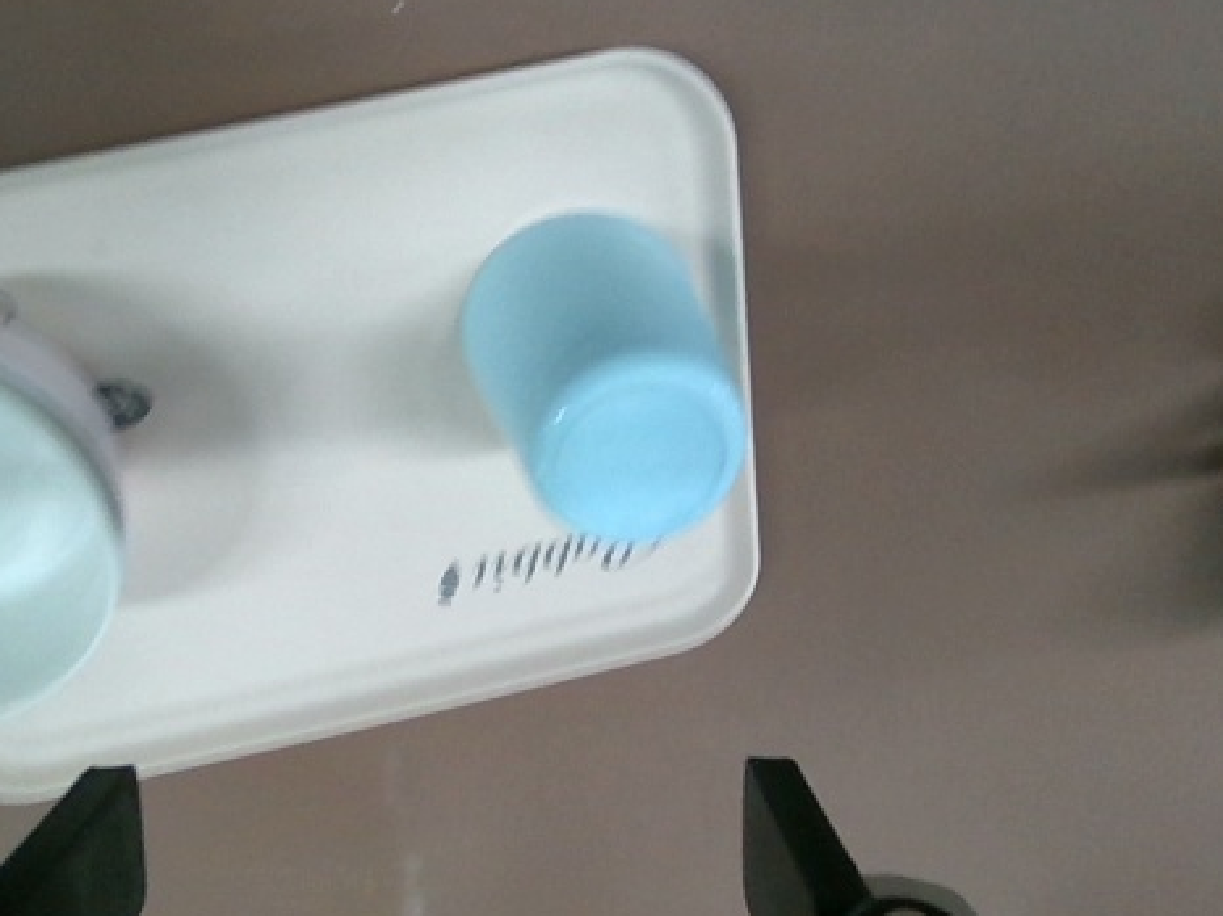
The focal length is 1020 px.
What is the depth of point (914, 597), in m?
0.406
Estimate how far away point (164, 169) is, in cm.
28.6
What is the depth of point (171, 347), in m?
0.310
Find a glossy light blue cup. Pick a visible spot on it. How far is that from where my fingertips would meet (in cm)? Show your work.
Where the fingertips would meet: pixel (448, 781), depth ≈ 16.4 cm
Glossy light blue cup: pixel (599, 371), depth ≈ 24.4 cm
Forward = object depth − fingertip depth = 24.4 − 16.4 = 8.0 cm
Right of the fingertips ≈ 3.1 cm
Down from the fingertips ≈ -6.8 cm
Straight-line distance = √(forward² + right² + down²) = √(8.0² + 3.1² + (-6.8)²) = 10.9 cm
